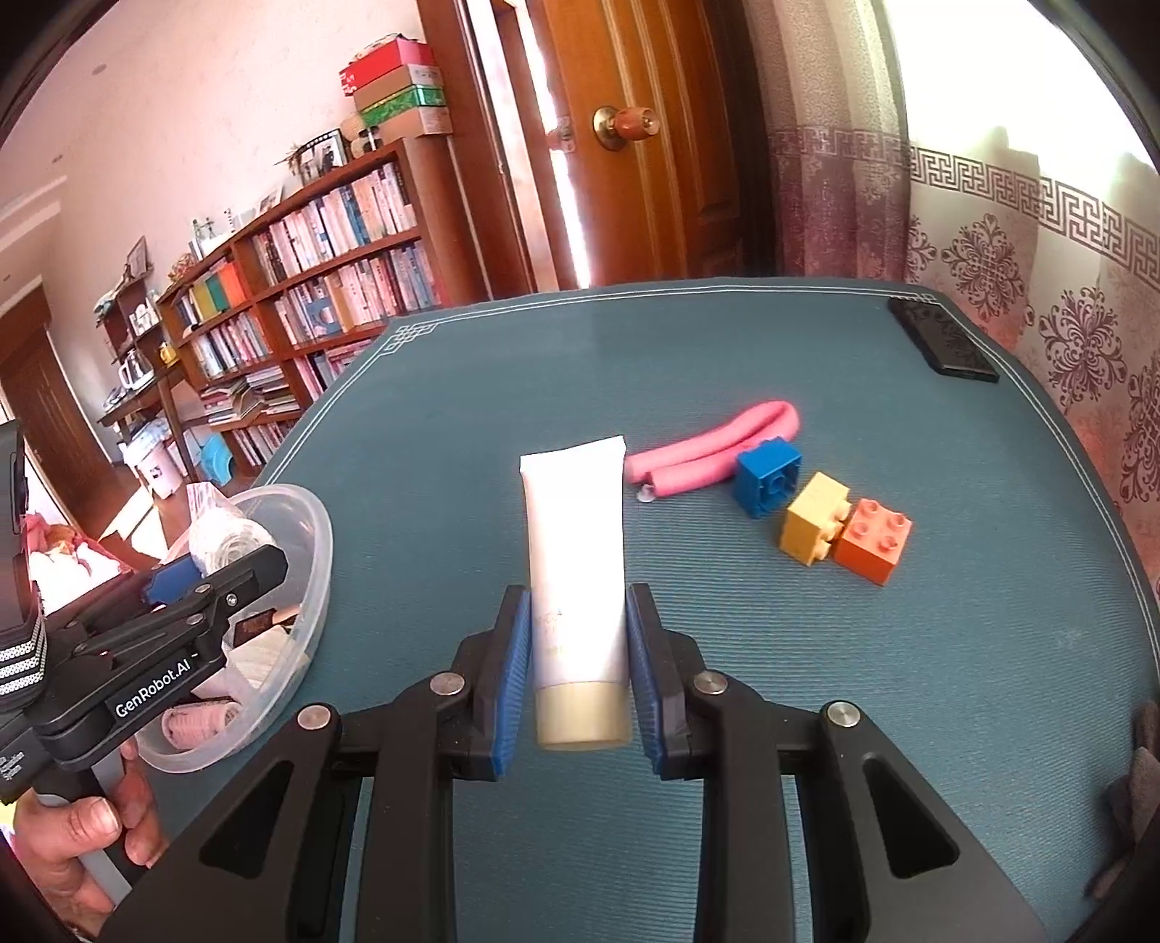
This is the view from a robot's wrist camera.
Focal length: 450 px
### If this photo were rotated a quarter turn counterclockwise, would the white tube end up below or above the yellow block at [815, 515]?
Below

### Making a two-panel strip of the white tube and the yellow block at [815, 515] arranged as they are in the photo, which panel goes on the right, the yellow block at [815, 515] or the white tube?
The yellow block

